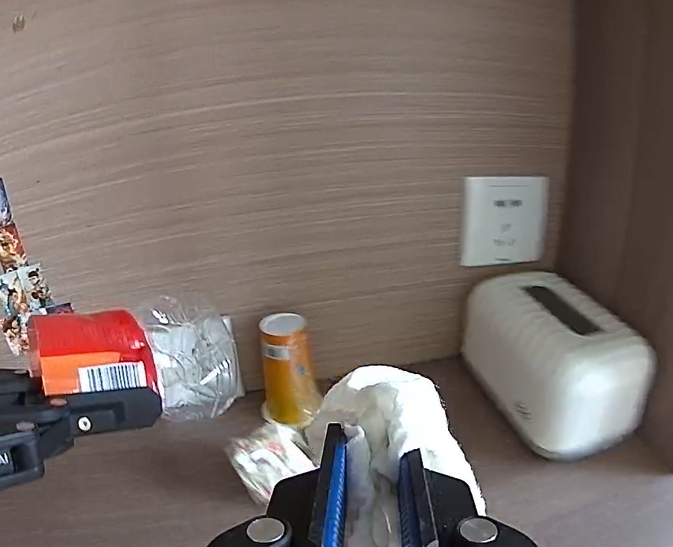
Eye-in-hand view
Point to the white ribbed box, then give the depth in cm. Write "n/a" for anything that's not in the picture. <556, 376>, 30.4 centimeters
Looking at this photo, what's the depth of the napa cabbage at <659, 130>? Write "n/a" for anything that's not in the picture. n/a
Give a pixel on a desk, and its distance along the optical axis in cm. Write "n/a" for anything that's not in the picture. <158, 514>, 30.2 centimeters
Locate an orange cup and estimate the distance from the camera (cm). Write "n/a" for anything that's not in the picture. <287, 376>, 37.3 centimeters
